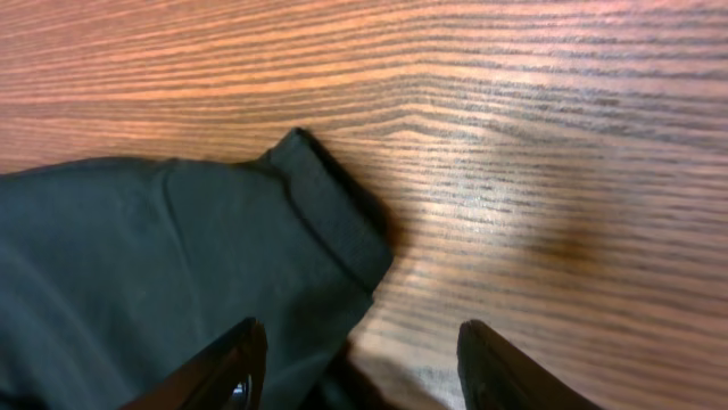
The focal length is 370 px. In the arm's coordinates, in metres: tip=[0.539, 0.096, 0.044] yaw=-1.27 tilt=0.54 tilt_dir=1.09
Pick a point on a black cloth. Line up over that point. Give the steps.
Black cloth: at (157, 249)
Going straight down, the gripper lands at: (411, 288)
Error right in the image: about -0.138 m
Error up in the image: about 0.003 m
Image right, in the arm's axes = (cos(yaw), sin(yaw)) = (cos(-1.27), sin(-1.27)) = (0.296, -0.955)
Image up, in the arm's axes = (-sin(yaw), cos(yaw)) = (0.955, 0.296)
Move = error right * image right + error up * image up = -0.138 * (0.296, -0.955) + 0.003 * (0.955, 0.296) = (-0.038, 0.133) m
Target = tip + move = (0.539, 0.096) + (-0.038, 0.133) = (0.501, 0.229) m
Length of the move = sqrt((-0.038)^2 + 0.133^2) = 0.138 m
Lined up before moving (within 0.02 m)? 0.138 >= 0.02, so no
